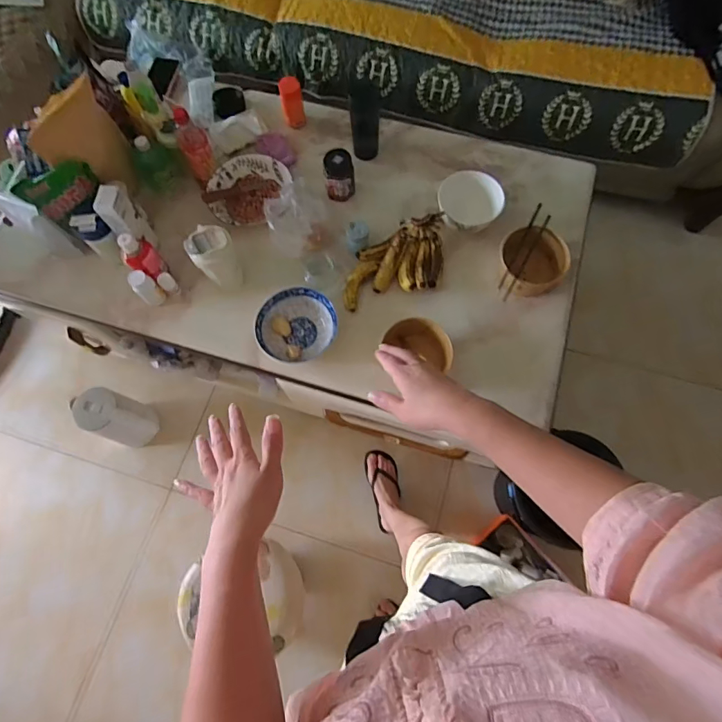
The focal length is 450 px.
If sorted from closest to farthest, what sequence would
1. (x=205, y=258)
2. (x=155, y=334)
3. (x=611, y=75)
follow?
(x=205, y=258), (x=155, y=334), (x=611, y=75)

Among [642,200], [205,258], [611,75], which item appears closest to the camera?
[205,258]

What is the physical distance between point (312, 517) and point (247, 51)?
4.461 ft

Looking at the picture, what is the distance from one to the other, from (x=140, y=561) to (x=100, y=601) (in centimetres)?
13.5

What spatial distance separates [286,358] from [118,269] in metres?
0.44

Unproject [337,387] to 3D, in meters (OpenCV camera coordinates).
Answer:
(-0.050, 0.056, 0.945)

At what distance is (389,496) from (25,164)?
1.16m

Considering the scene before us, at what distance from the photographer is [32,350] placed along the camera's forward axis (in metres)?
1.38

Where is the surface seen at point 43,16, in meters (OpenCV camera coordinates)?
(-0.931, -1.010, 1.322)

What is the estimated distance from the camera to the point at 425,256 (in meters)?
0.97

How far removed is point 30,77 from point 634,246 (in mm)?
1816

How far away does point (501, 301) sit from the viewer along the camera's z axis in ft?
2.92

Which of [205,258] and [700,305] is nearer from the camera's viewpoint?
[205,258]

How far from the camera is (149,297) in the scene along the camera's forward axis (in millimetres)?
954

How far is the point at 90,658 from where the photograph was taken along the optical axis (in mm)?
1153

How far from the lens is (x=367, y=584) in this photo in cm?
128.5

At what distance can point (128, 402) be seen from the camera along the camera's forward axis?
3.972 feet

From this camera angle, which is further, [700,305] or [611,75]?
[700,305]

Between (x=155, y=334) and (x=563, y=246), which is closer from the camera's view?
(x=563, y=246)

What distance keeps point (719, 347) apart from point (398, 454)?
0.95 m

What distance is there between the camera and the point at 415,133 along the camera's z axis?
1066 mm

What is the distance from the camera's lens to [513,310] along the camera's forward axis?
2.920 feet

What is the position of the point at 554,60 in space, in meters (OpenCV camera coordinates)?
(0.495, -0.767, 1.150)
